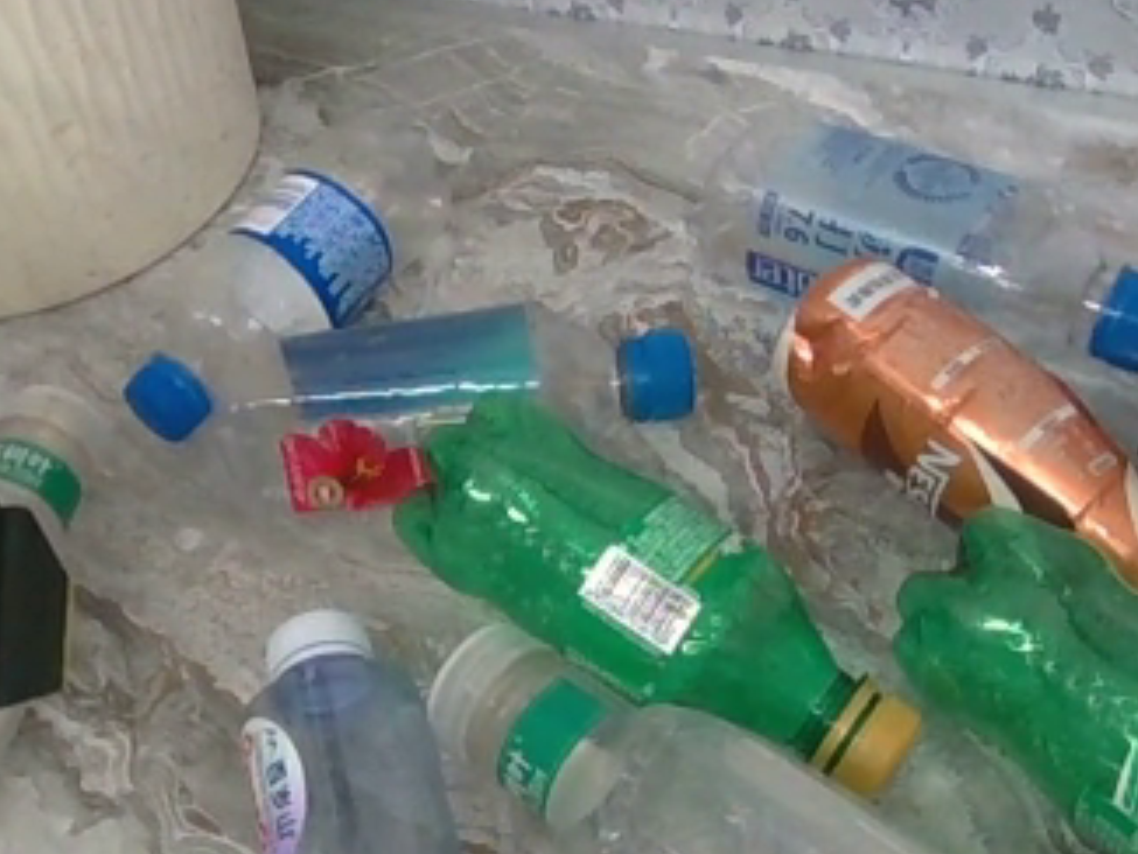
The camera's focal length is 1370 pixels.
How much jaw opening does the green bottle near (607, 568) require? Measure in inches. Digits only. 2
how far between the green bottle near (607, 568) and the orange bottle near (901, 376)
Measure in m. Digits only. 0.11
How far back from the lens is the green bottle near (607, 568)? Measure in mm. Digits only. 385
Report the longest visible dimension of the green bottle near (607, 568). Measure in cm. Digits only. 16
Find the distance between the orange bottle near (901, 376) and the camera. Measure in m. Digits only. 0.42
